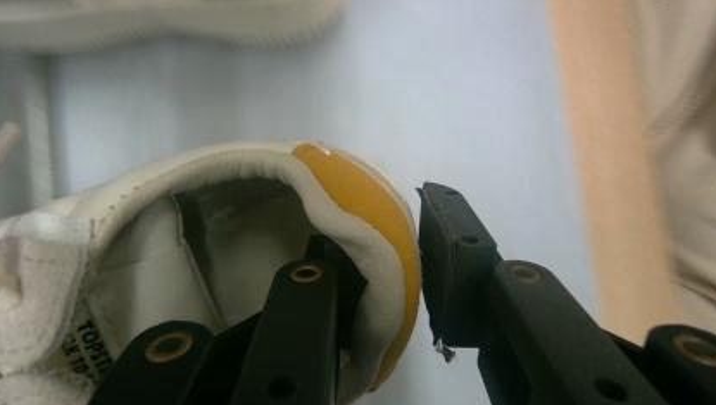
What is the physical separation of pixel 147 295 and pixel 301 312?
5.4 centimetres

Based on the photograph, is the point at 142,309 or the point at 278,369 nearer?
the point at 278,369

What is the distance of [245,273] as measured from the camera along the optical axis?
0.123 m

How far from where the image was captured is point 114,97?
0.569 ft

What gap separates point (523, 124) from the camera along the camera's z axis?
0.150m

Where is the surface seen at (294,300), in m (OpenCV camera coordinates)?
(-0.011, 0.017, 0.066)

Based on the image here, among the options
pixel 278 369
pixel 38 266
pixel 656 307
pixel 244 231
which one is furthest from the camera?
pixel 656 307

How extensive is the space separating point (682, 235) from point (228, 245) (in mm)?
234

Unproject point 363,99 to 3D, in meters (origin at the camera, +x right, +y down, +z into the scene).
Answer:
(0.002, -0.044, 0.159)

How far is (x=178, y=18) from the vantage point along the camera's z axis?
0.566 feet

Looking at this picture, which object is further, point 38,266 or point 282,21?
point 282,21

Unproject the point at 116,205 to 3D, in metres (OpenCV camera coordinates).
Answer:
(-0.055, 0.001, 0.084)

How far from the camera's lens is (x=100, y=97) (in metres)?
0.174

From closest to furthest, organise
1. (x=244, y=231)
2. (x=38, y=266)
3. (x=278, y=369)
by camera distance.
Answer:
(x=278, y=369) → (x=38, y=266) → (x=244, y=231)

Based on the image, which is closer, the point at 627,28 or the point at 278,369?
the point at 278,369

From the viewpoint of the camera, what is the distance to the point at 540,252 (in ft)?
0.478

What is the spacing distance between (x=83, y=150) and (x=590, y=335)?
205mm

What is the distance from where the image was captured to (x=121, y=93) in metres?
0.173

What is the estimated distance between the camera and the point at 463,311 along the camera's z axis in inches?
2.97

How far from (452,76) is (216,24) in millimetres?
109

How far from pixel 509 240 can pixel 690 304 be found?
0.146 meters

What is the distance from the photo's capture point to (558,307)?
6.2 cm

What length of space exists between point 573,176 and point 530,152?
0.019 meters
